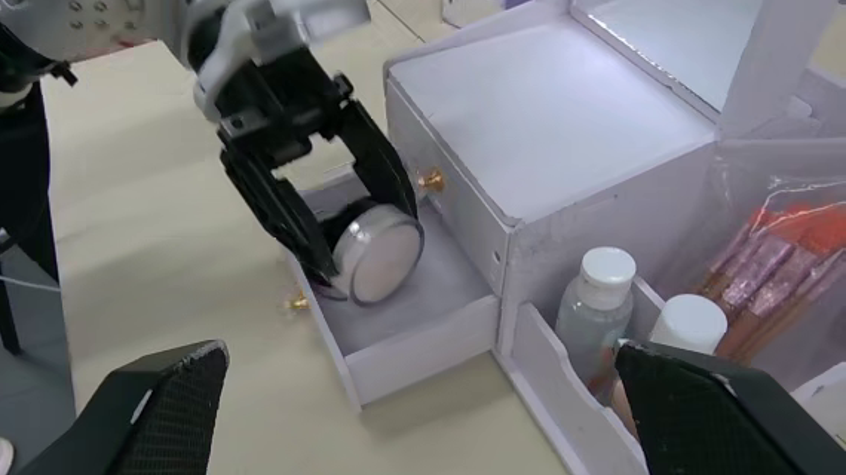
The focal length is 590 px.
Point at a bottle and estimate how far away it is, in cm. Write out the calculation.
Location: (597, 300)
Opposite edges: (562, 303), (626, 327)
Apparent size = sqrt((626 - 562)^2 + (327 - 303)^2) = 68 px
Physical size: about 3.1 cm
Distance from the camera = focal length * physical size / apparent size = 590 * 3.1 / 68 = 26.9 cm
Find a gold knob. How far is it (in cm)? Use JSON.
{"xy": [432, 181], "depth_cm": 32.5}
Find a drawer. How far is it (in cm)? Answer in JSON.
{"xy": [468, 215], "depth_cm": 30.5}
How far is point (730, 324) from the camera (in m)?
0.313
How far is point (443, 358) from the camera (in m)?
0.345
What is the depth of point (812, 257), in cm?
29.2
